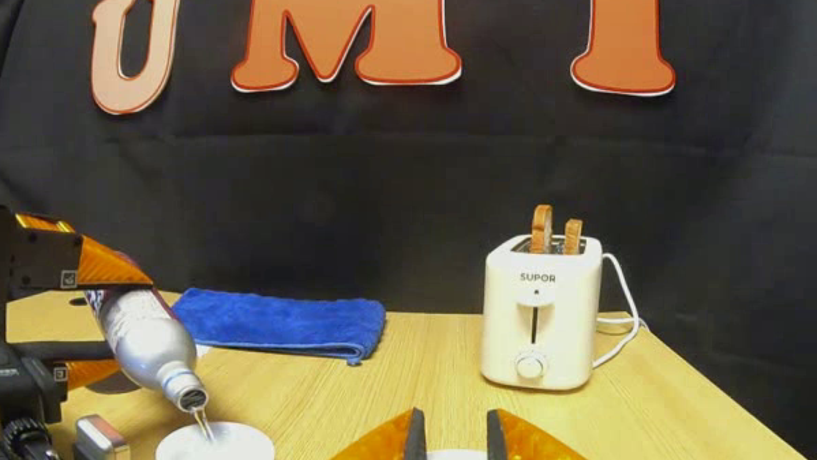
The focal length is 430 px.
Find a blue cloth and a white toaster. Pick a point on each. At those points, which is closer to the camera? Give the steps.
Blue cloth: at (333, 329), depth ~ 57.8 cm
White toaster: at (539, 284), depth ~ 41.6 cm
Comparison: 41.6 < 57.8
Closer: white toaster
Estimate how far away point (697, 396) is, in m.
0.370
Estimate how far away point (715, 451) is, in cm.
27.1
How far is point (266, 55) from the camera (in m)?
0.589
